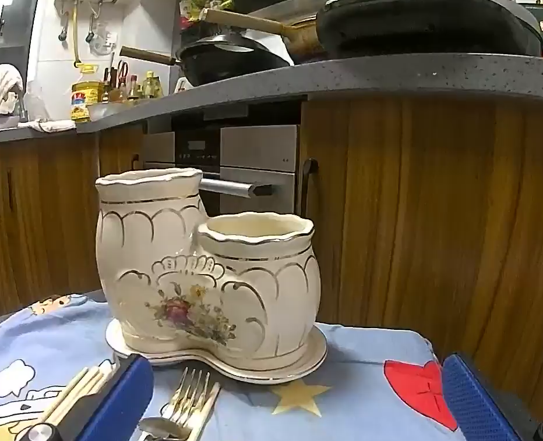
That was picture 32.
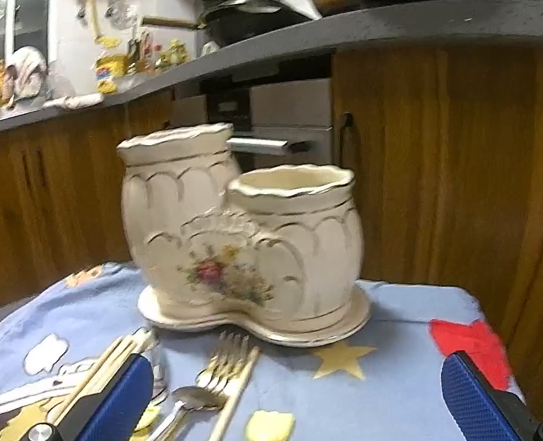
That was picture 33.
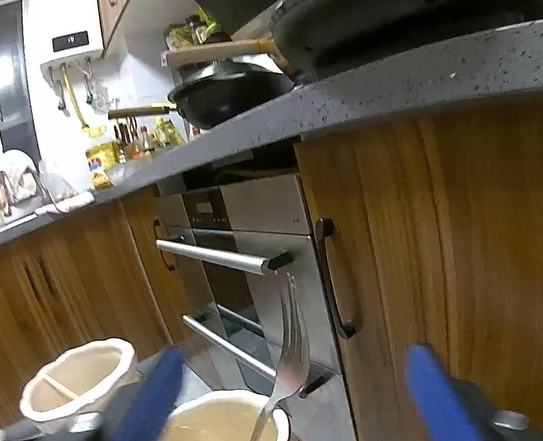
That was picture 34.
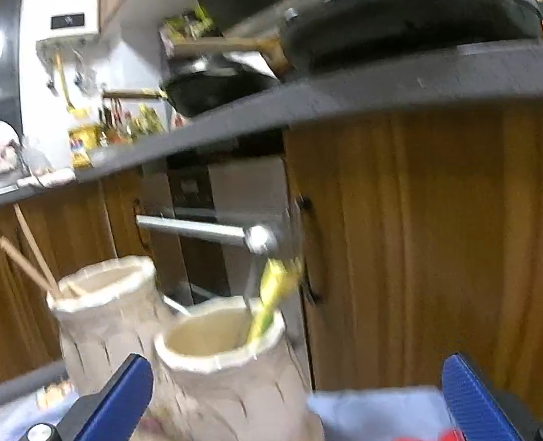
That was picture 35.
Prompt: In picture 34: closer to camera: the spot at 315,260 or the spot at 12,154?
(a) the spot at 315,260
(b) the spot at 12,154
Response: (a)

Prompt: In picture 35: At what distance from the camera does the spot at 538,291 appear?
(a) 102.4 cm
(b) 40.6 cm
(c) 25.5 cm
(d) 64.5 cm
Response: (c)

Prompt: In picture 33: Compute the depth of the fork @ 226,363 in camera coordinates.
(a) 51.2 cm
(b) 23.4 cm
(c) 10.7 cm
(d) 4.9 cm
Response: (b)

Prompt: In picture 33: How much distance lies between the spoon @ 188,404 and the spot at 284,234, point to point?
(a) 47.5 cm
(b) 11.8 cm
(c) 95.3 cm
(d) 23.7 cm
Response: (b)

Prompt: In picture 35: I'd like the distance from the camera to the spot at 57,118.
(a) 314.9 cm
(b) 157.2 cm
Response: (b)

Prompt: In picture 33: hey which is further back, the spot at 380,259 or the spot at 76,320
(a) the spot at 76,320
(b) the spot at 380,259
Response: (b)

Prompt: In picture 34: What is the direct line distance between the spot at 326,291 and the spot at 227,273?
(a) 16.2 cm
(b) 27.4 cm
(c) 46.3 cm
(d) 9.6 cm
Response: (b)

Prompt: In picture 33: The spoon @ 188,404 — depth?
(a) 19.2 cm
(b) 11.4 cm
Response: (a)

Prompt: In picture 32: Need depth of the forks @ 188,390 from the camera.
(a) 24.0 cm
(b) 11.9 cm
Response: (a)

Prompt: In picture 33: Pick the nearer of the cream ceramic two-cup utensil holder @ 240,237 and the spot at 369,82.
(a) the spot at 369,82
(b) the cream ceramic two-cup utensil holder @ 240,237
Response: (b)

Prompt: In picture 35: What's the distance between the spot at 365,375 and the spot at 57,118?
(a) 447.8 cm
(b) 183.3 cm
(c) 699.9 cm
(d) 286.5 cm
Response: (b)

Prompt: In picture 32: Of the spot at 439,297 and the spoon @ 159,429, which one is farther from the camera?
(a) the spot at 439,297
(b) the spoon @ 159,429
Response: (a)

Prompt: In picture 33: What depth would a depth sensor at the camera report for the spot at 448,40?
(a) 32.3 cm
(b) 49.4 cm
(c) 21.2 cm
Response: (a)

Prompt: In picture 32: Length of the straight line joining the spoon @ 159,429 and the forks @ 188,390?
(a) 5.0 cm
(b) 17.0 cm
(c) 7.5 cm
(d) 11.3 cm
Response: (a)

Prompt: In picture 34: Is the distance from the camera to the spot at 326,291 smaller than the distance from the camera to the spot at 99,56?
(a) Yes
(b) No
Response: (a)

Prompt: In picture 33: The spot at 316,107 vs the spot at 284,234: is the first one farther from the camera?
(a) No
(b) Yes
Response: (b)

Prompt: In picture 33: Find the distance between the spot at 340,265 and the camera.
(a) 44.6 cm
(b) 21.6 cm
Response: (b)

